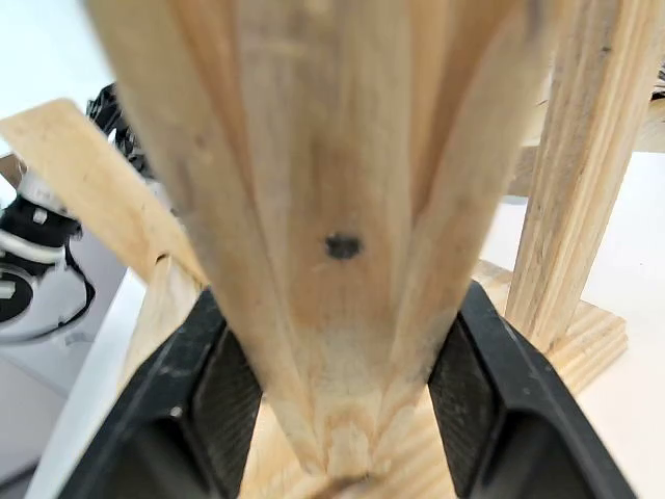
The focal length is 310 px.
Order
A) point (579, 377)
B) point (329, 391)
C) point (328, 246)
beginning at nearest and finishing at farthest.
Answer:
1. point (328, 246)
2. point (329, 391)
3. point (579, 377)

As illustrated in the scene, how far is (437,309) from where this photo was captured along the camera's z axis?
59 mm

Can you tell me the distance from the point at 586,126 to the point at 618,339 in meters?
0.128

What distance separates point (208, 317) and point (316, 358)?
24 millimetres

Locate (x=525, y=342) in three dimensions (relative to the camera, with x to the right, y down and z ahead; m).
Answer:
(0.037, 0.016, 0.062)

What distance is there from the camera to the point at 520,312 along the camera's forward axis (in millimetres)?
152

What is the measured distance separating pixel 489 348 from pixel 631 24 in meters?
0.093

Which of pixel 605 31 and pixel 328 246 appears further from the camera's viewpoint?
pixel 605 31

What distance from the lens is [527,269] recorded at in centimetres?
13.9

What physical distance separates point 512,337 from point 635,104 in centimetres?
9.1

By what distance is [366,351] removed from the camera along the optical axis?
0.210 feet

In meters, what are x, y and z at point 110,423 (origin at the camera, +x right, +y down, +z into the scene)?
(-0.039, 0.028, 0.054)

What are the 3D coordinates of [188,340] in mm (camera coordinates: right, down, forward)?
(-29, 16, 62)

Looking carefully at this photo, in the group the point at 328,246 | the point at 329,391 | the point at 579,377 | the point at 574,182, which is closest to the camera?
the point at 328,246

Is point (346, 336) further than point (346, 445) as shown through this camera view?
No

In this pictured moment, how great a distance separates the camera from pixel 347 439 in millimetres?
92

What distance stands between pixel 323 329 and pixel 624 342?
19.3 centimetres

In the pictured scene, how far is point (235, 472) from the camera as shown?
0.221ft

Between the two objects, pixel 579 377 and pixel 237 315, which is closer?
pixel 237 315

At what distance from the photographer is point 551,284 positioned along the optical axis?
137mm

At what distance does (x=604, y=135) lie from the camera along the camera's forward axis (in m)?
0.098

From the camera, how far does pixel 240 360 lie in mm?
67

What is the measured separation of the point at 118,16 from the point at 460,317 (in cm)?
6.9
